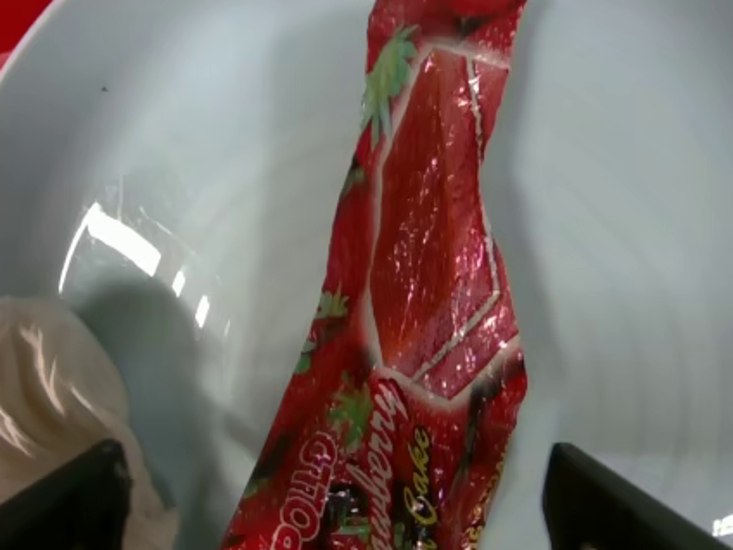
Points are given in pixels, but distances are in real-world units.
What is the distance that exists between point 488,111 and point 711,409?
0.066 meters

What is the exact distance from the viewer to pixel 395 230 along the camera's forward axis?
96mm

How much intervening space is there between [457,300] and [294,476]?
0.043m

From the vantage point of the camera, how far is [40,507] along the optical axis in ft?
0.220

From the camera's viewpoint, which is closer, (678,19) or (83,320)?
(678,19)

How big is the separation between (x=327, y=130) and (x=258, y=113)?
13mm

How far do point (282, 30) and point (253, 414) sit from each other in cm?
7.6

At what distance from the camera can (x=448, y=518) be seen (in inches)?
4.01

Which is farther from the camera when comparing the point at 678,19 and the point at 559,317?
the point at 559,317

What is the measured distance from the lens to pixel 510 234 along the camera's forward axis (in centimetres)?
10.4

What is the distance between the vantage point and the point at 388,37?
91 mm

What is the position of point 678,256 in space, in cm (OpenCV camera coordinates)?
(5.3, -0.3, 9.8)

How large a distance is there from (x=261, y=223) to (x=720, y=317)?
0.083 m

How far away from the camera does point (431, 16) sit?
0.090 metres

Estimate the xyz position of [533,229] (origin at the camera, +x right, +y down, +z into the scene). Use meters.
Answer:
(0.030, -0.008, 0.103)

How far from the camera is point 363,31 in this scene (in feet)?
0.322

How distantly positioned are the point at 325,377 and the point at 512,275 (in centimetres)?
3.9

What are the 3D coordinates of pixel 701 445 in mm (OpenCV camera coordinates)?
(60, 31, 104)

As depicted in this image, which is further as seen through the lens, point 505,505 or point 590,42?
point 505,505

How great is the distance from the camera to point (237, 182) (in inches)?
4.16

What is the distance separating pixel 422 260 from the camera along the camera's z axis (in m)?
0.096
